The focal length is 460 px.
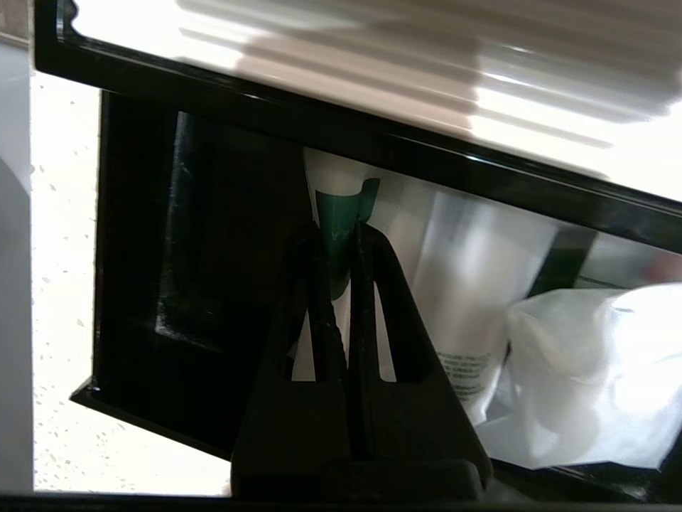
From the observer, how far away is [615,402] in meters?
0.113

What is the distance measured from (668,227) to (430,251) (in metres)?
0.055

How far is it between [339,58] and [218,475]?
0.703 feet

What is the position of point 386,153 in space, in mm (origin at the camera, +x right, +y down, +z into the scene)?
(9, -21, 94)

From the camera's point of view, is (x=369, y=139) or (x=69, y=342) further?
(x=69, y=342)

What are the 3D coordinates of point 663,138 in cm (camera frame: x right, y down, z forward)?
(5.9, -2.1, 9.0)

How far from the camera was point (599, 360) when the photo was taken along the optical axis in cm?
11.1

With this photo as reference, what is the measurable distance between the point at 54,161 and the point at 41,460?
0.586 feet

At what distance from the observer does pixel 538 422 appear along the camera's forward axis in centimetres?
13.3

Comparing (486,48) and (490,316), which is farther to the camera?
(490,316)

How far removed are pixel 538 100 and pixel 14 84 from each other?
1.632 feet

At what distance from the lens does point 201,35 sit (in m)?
0.093

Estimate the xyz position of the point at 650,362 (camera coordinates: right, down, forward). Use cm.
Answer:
(6.9, 2.4, 10.9)

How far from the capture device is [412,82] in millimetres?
91

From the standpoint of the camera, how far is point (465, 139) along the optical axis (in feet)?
0.305

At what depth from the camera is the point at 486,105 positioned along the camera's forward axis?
91 millimetres

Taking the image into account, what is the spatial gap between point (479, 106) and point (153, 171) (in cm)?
10.4

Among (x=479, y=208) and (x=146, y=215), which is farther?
(x=146, y=215)

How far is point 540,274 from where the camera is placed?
0.444 feet

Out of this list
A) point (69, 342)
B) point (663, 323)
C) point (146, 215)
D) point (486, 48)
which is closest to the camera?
point (486, 48)

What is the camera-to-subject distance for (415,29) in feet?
0.291

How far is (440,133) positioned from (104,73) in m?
0.072

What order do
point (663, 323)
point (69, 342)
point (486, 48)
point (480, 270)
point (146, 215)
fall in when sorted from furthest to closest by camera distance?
1. point (69, 342)
2. point (146, 215)
3. point (480, 270)
4. point (663, 323)
5. point (486, 48)
